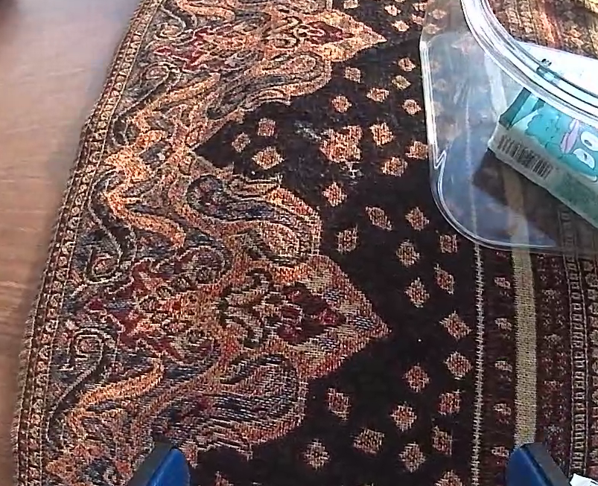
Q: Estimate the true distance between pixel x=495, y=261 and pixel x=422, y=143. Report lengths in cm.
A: About 6.8 cm
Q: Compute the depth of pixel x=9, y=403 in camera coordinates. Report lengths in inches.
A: About 7.4 in
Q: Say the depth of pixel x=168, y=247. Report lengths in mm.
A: About 209 mm
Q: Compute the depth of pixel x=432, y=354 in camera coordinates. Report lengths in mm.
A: About 173 mm
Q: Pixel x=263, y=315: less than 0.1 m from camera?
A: No
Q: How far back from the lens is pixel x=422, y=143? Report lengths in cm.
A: About 21.4 cm
